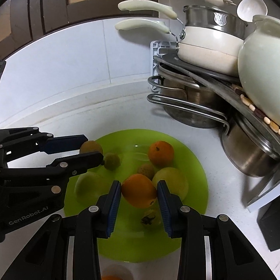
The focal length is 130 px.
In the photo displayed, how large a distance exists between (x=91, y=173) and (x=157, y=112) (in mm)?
229

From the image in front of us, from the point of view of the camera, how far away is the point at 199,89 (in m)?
0.207

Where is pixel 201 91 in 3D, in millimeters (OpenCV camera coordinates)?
(115, -92, 218)

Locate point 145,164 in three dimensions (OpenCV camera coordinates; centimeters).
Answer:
(0.8, 3.6, 19.2)

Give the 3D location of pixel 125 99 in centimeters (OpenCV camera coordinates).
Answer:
(-4.4, -11.9, 37.7)

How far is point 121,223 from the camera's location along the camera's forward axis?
151 millimetres

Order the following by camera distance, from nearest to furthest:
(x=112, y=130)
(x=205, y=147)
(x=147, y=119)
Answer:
(x=205, y=147)
(x=112, y=130)
(x=147, y=119)

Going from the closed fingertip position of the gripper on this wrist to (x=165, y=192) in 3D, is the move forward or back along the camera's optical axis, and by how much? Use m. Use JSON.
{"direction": "back", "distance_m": 0.032}

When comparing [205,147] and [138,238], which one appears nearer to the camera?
[138,238]

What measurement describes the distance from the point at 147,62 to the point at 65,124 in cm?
29.1

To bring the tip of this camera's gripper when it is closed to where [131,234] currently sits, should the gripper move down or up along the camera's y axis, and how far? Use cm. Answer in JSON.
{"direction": "down", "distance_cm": 7.5}

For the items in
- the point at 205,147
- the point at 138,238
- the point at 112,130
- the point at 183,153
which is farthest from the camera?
the point at 112,130

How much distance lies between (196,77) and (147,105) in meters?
0.176

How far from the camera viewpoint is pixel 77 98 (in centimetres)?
34.1

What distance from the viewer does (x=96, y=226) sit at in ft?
0.208

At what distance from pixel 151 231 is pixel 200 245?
117 mm

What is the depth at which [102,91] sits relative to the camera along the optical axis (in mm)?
354

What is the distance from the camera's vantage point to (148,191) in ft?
0.362

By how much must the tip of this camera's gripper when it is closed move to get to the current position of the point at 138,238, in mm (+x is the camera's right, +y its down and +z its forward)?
(-2, 78, 5)

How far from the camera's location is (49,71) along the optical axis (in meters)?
0.264

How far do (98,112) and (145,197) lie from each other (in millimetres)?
288

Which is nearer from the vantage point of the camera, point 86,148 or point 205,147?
point 86,148

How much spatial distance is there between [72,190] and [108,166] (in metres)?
0.071

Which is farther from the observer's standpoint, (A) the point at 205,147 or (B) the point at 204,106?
(A) the point at 205,147

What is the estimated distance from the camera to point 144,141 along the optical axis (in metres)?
0.242

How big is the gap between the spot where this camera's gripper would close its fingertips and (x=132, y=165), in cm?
9.2

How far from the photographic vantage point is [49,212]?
2.37 inches
